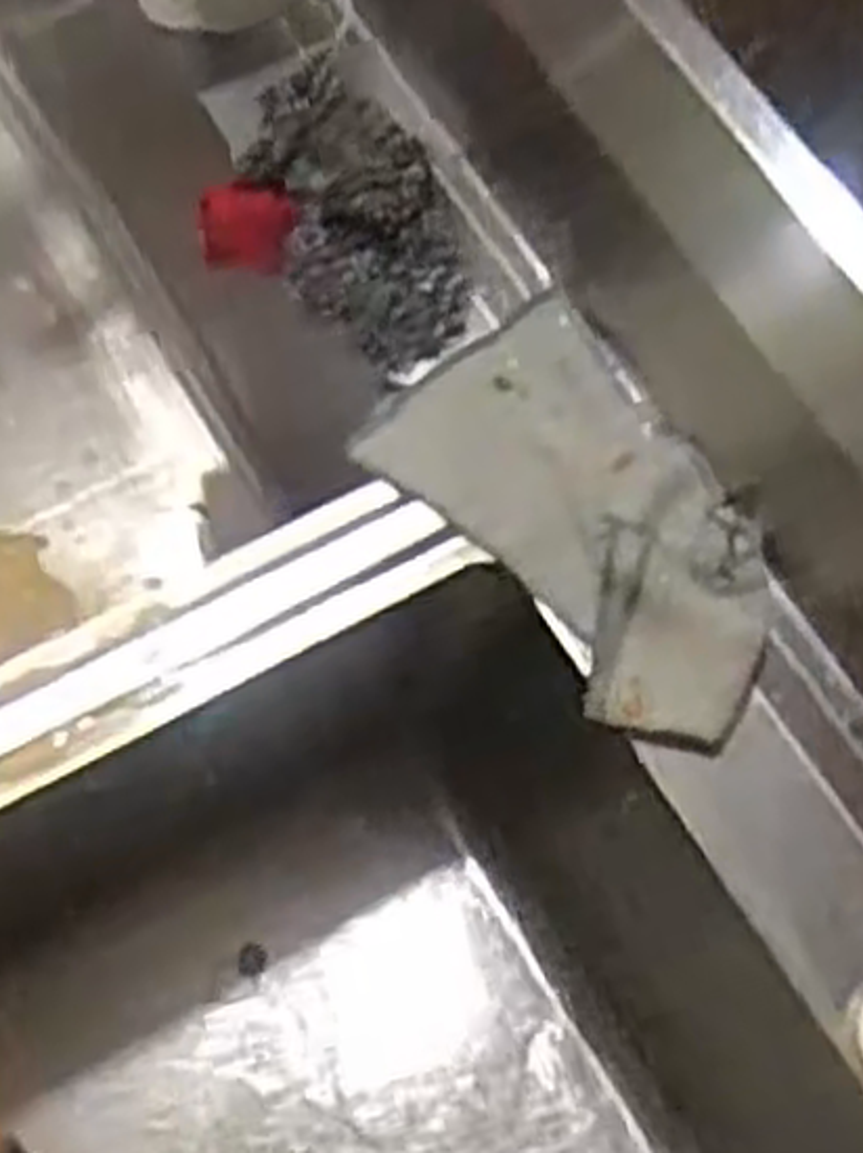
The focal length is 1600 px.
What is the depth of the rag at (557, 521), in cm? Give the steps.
Edge pixels: (437, 363), (748, 703)
Physical size ≈ 18.6 cm
Size in pixels = √((748 - 437)² + (703 - 363)²) = 461 px
Depth = focal length × physical size / size in pixels = 1600 × 18.6 / 461 = 64.6 cm
